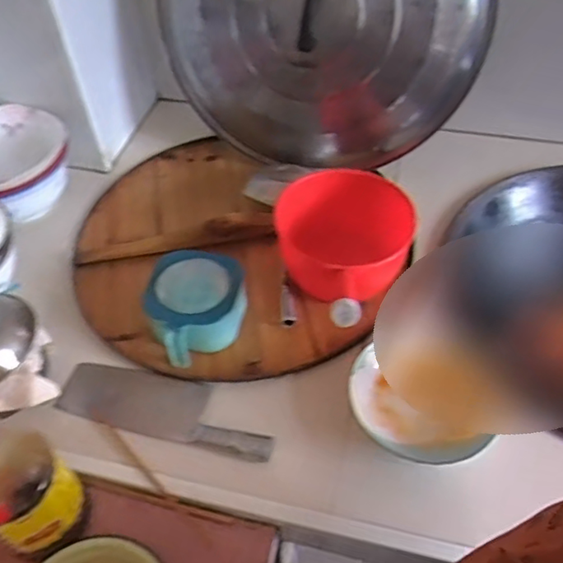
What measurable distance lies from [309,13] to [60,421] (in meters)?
0.66

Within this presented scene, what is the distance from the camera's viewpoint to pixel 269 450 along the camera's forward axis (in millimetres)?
706

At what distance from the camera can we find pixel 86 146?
104.4 cm

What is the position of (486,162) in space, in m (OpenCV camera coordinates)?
(0.352, -0.204, 1.009)

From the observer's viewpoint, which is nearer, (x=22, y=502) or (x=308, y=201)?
(x=22, y=502)

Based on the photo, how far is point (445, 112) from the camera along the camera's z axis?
959 mm

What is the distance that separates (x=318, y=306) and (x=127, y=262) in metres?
0.31

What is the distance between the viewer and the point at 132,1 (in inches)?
41.87

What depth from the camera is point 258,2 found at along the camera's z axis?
2.904 ft

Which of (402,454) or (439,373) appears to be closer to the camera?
(402,454)

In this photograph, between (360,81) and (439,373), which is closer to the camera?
(439,373)

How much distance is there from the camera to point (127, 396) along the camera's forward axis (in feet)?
2.53

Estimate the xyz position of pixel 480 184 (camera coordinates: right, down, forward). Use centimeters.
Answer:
(34.4, -16.7, 101.7)

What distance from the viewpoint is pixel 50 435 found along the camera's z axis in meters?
0.75

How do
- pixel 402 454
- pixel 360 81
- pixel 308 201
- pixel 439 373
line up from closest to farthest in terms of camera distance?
pixel 402 454
pixel 439 373
pixel 308 201
pixel 360 81

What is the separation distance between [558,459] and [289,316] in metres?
0.38

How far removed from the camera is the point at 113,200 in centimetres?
96.7

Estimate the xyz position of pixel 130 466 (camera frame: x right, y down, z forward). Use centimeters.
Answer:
(-18.3, 22.4, 71.2)

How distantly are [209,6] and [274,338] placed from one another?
52.5cm

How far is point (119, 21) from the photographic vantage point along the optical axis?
1082 mm

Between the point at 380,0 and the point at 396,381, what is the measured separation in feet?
1.74

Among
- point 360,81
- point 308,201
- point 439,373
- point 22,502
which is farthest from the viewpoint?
point 360,81

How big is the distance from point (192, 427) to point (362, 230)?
0.37 m
